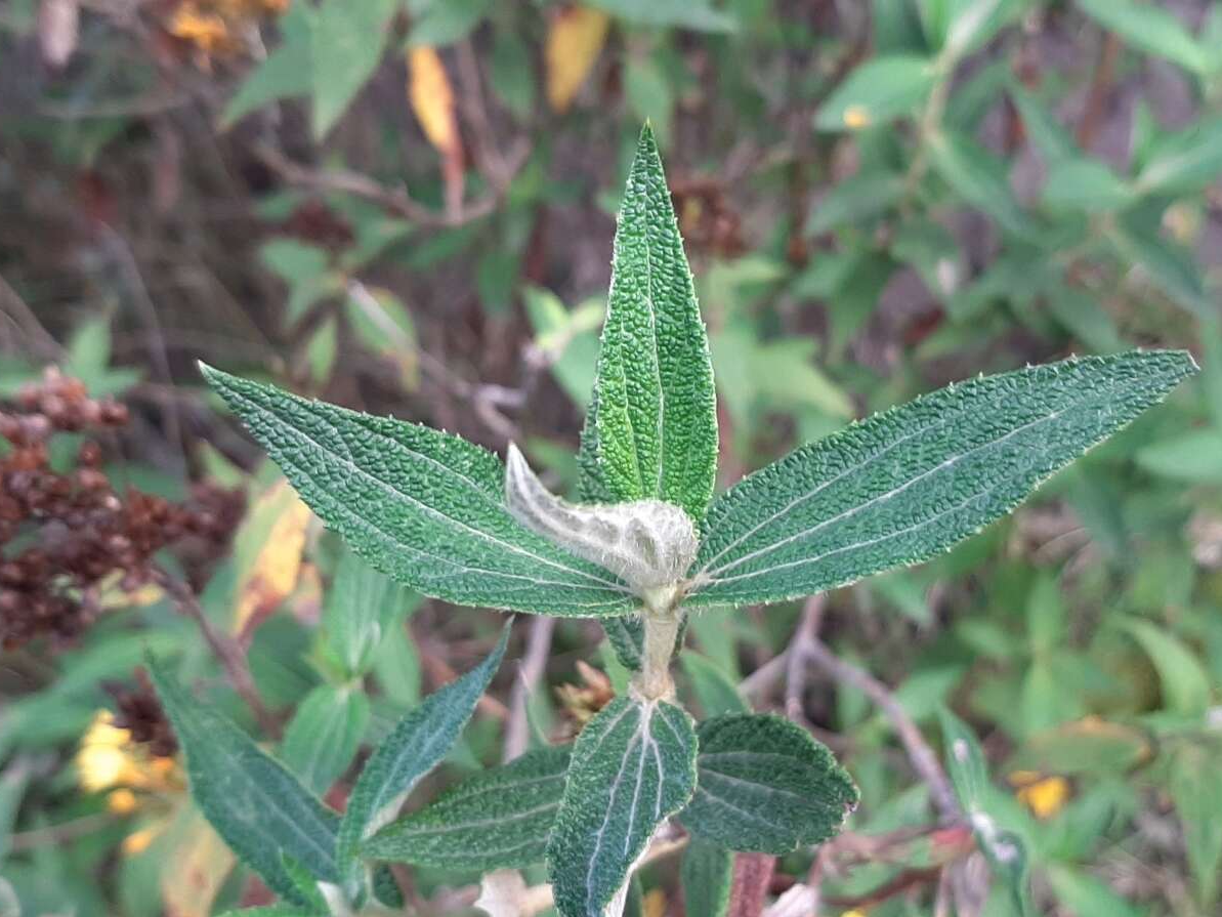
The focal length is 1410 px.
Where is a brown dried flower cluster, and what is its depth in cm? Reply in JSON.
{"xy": [64, 523], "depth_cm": 28.3}
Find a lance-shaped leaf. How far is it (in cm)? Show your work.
Position in the image: (915, 476)
Opposite edges: (692, 578), (1188, 356)
Span in the image = sqrt((1188 - 692)^2 + (578 - 356)^2) = 543 px
Actual span: about 6.6 cm
Depth = focal length * actual span / span in the image = 1410 * 6.6 / 543 = 17.1 cm
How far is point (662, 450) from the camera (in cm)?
17.4
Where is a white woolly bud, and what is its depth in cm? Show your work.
Position in the image: (606, 532)
Opposite edges: (506, 488), (690, 565)
Span in the image = sqrt((690 - 506)^2 + (565 - 488)^2) = 199 px
Actual span: about 2.3 cm
Depth = focal length * actual span / span in the image = 1410 * 2.3 / 199 = 16.3 cm
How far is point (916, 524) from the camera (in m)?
0.17
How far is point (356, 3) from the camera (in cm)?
38.7
